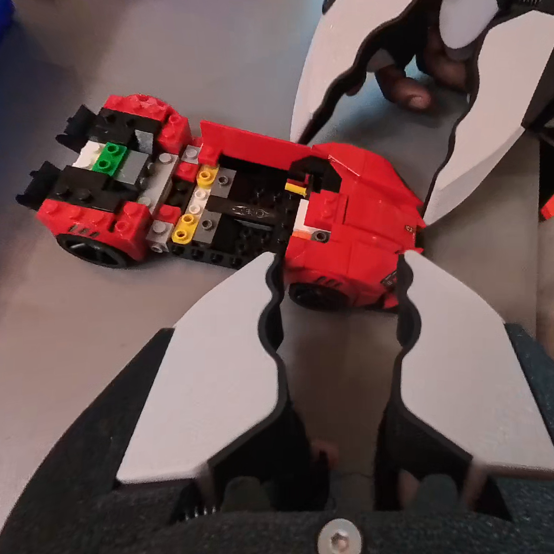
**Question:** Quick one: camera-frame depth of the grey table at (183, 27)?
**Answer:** 238 millimetres.

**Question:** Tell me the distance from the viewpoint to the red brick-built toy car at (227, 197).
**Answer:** 171 millimetres.

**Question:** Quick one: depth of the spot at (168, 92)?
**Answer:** 216 millimetres.

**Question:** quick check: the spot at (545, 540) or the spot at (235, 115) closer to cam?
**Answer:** The spot at (545, 540).

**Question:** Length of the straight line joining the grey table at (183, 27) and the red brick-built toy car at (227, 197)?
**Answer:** 135 millimetres.

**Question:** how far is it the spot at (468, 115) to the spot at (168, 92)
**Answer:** 155 millimetres.

